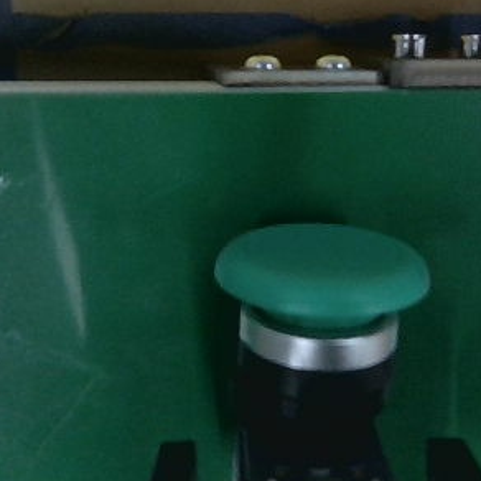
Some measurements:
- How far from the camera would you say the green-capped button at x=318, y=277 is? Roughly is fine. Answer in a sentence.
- The distance between the lens and the green-capped button at x=318, y=277 is 6 inches.
